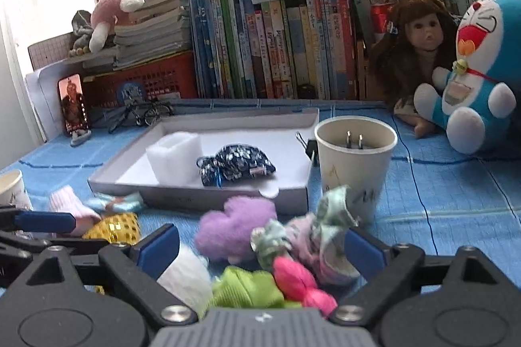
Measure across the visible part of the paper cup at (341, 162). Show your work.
Real size ≈ 6.3 cm
Edge pixels: (318, 155), (385, 175)
Size in the image = √((385 - 318)² + (175 - 155)²) = 70 px
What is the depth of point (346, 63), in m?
0.606
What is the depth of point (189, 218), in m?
0.321
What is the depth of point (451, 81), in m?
0.364
